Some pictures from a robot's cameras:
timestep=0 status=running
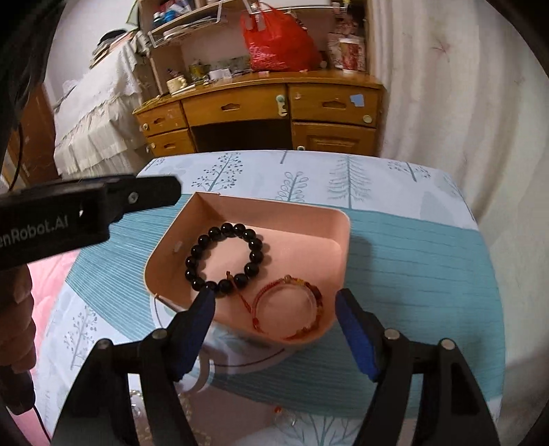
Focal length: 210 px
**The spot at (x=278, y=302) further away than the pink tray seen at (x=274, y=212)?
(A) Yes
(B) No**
B

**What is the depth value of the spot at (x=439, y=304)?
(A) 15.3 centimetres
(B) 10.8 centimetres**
A

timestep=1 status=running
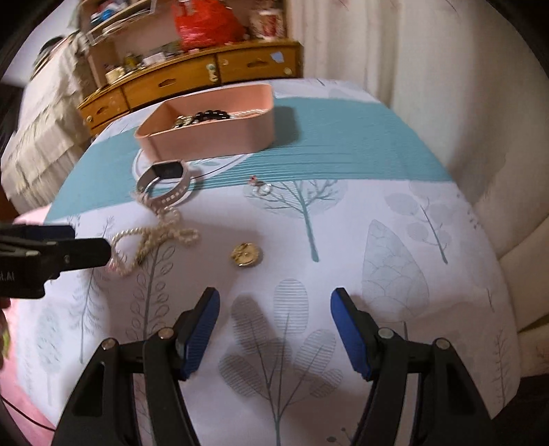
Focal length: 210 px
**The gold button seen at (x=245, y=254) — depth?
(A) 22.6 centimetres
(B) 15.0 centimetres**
B

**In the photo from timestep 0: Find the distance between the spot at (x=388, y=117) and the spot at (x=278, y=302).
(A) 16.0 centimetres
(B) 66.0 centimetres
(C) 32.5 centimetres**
B

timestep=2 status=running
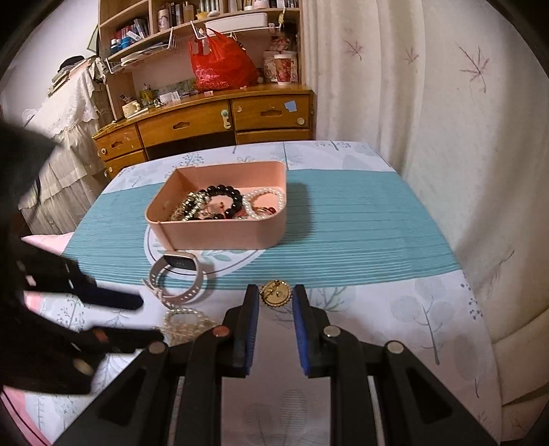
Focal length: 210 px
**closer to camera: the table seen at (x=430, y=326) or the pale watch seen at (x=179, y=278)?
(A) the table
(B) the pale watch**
A

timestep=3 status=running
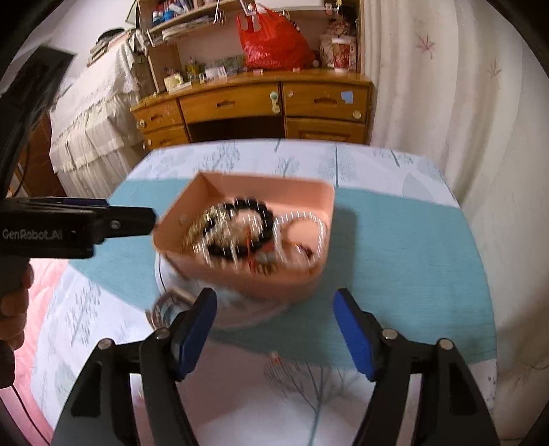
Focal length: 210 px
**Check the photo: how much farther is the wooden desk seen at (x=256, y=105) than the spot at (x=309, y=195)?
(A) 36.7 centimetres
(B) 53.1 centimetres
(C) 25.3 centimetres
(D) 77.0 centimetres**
B

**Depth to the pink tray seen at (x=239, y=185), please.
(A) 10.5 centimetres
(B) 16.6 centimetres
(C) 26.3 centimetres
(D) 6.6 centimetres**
C

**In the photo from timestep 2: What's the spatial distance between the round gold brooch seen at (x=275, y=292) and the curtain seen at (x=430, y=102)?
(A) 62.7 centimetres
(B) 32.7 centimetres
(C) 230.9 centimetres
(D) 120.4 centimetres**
B

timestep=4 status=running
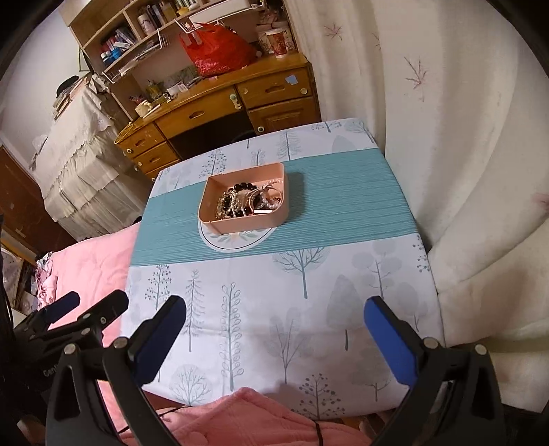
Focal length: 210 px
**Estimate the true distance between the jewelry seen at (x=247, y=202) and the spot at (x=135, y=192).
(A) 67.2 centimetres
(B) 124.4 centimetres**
B

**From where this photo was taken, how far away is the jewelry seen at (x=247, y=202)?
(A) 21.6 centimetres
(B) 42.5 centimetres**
B

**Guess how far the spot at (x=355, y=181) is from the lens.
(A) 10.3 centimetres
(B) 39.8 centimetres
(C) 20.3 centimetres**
B

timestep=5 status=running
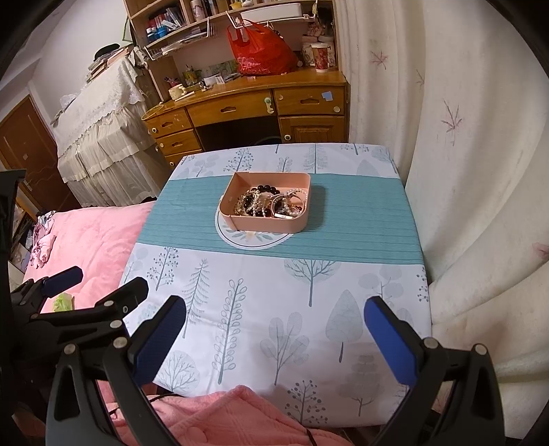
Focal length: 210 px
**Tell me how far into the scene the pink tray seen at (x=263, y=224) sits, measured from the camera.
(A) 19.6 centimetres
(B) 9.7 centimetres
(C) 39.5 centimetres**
C

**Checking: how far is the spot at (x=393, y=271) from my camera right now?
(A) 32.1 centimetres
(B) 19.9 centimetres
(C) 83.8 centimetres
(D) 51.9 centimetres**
A

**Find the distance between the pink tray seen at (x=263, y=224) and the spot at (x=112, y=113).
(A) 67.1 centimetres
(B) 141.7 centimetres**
B

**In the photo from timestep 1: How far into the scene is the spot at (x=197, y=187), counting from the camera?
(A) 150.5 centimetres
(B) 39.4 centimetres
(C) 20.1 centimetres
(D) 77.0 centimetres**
C

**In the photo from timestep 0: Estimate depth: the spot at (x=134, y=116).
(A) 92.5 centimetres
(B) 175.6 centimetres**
A

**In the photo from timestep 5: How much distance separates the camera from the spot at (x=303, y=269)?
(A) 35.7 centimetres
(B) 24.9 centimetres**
A

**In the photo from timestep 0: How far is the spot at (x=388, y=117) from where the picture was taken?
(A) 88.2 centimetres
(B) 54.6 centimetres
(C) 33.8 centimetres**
B

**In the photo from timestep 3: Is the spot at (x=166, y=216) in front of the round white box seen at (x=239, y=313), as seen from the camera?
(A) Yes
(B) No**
B

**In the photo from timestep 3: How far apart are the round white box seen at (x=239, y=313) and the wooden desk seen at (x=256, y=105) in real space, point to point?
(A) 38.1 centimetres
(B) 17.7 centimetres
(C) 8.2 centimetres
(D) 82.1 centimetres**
D

